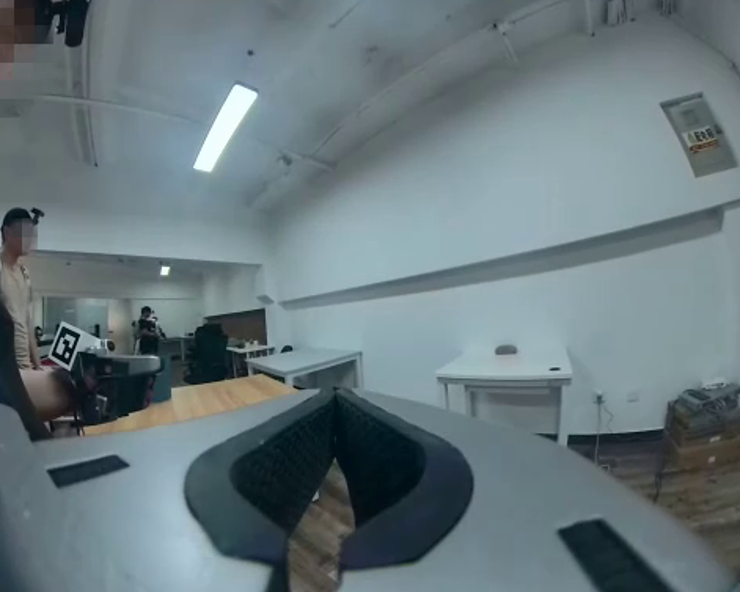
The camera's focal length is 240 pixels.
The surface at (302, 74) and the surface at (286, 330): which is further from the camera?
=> The surface at (286, 330) sits farther back.
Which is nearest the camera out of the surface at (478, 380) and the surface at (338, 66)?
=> The surface at (478, 380) is closest.
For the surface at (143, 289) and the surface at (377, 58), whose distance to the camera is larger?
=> The surface at (143, 289) is farther.
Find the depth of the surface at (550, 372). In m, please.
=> Roughly 1.20 m.
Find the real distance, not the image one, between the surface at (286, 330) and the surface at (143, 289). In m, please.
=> Straight line: 5.40 m.
